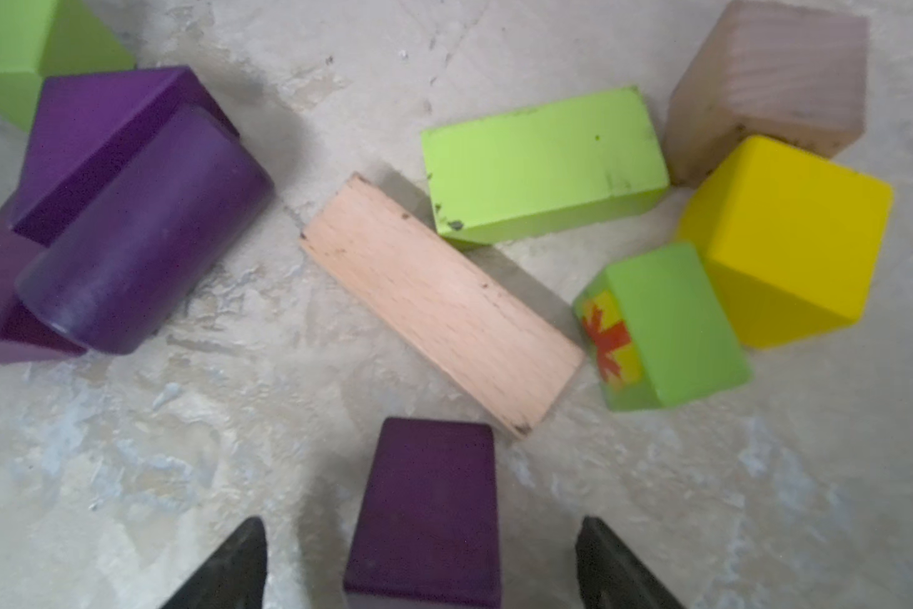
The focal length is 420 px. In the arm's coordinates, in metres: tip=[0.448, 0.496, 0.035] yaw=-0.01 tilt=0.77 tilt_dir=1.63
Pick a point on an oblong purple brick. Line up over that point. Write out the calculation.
Oblong purple brick: at (423, 561)
Going straight down, the gripper lands at: (425, 551)
Gap right in the image ≈ 0.001 m
Gap up in the image ≈ 0.002 m
Image right, in the arm's axes = (cos(yaw), sin(yaw)) = (cos(-0.01), sin(-0.01)) = (1.000, -0.010)
Image up, in the arm's axes = (-sin(yaw), cos(yaw)) = (0.010, 1.000)
Move = gap right × image right + gap up × image up = 0.001 × (1.000, -0.010) + 0.002 × (0.010, 1.000) = (0.001, 0.002) m
New position = tip + move = (0.448, 0.496) + (0.001, 0.002) = (0.449, 0.498) m
Distance to move = √(0.001² + 0.002²) = 0.002 m
Lined up already (within 0.02 m)? 0.002 < 0.02, so yes
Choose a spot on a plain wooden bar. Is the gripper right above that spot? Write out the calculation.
Plain wooden bar: at (440, 301)
Going straight down, the gripper lands at: (425, 551)
Gap right in the image ≈ 0.003 m
Gap up in the image ≈ 0.053 m
Image right, in the arm's axes = (cos(yaw), sin(yaw)) = (cos(-0.01), sin(-0.01)) = (1.000, -0.010)
Image up, in the arm's axes = (-sin(yaw), cos(yaw)) = (0.010, 1.000)
Move = gap right × image right + gap up × image up = 0.003 × (1.000, -0.010) + 0.053 × (0.010, 1.000) = (0.004, 0.053) m
New position = tip + move = (0.448, 0.496) + (0.004, 0.053) = (0.452, 0.549) m
Distance to move = √(0.004² + 0.053²) = 0.053 m
Lined up (within 0.02 m)? 0.053 ≥ 0.02, so no
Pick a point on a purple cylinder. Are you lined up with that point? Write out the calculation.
Purple cylinder: at (141, 230)
Going straight down, the gripper lands at: (425, 551)
Gap right in the image ≈ -0.069 m
Gap up in the image ≈ 0.067 m
Image right, in the arm's axes = (cos(yaw), sin(yaw)) = (cos(-0.01), sin(-0.01)) = (1.000, -0.010)
Image up, in the arm's axes = (-sin(yaw), cos(yaw)) = (0.010, 1.000)
Move = gap right × image right + gap up × image up = -0.069 × (1.000, -0.010) + 0.067 × (0.010, 1.000) = (-0.068, 0.068) m
New position = tip + move = (0.448, 0.496) + (-0.068, 0.068) = (0.380, 0.564) m
Distance to move = √((-0.068)² + 0.068²) = 0.096 m
Lined up (within 0.02 m)? 0.096 ≥ 0.02, so no
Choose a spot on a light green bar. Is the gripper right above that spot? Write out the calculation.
Light green bar: at (539, 165)
Going straight down, the gripper lands at: (425, 551)
Gap right in the image ≈ 0.030 m
Gap up in the image ≈ 0.086 m
Image right, in the arm's axes = (cos(yaw), sin(yaw)) = (cos(-0.01), sin(-0.01)) = (1.000, -0.010)
Image up, in the arm's axes = (-sin(yaw), cos(yaw)) = (0.010, 1.000)
Move = gap right × image right + gap up × image up = 0.030 × (1.000, -0.010) + 0.086 × (0.010, 1.000) = (0.031, 0.086) m
New position = tip + move = (0.448, 0.496) + (0.031, 0.086) = (0.479, 0.582) m
Distance to move = √(0.031² + 0.086²) = 0.091 m
Lined up (within 0.02 m)? 0.091 ≥ 0.02, so no
